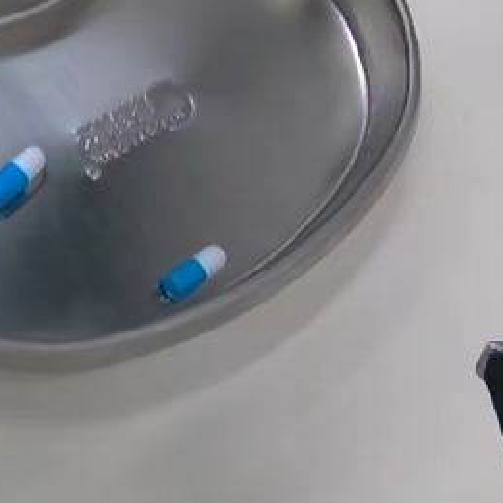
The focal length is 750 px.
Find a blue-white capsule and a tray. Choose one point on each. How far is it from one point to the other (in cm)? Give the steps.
Blue-white capsule: pixel (207, 263), depth ~ 19.7 cm
Tray: pixel (203, 20), depth ~ 22.1 cm
Difference in the image plane ~ 7.3 cm
Depth difference = 22.1 - 19.7 = 2.4 cm
Straight-line distance = sqrt(difference in the image plane**2 + depth difference**2) = sqrt(7.3**2 + 2.4**2) = 7.7 cm
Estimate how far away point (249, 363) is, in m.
0.195
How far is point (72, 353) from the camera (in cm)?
16.3
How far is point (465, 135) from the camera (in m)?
0.235
